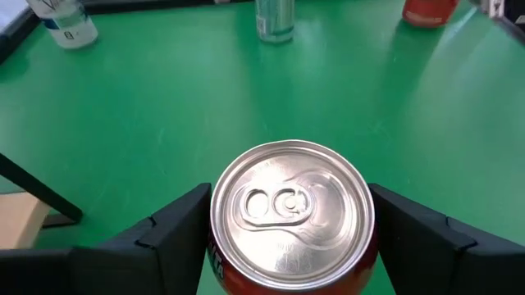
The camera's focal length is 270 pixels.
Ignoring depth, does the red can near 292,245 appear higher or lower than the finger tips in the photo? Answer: lower
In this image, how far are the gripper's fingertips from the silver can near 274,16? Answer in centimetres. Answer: 31.6
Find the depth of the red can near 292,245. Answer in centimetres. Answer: 8.4
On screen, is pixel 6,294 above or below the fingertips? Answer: below
